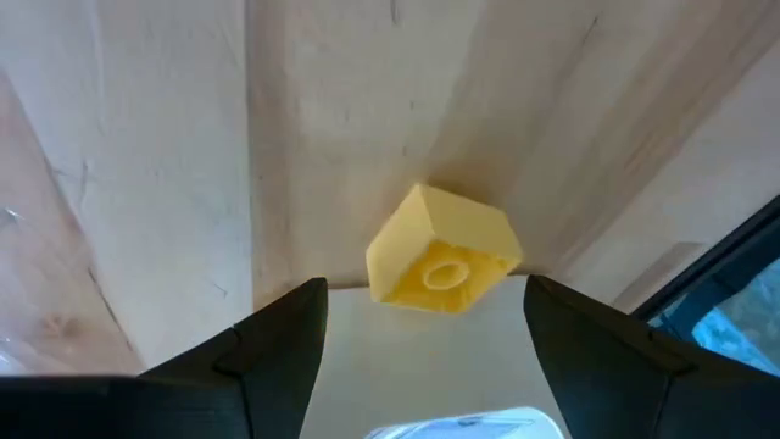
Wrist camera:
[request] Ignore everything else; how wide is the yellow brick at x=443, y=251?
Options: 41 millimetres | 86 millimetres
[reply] 41 millimetres
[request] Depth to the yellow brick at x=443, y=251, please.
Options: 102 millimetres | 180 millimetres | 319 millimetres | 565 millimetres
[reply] 102 millimetres
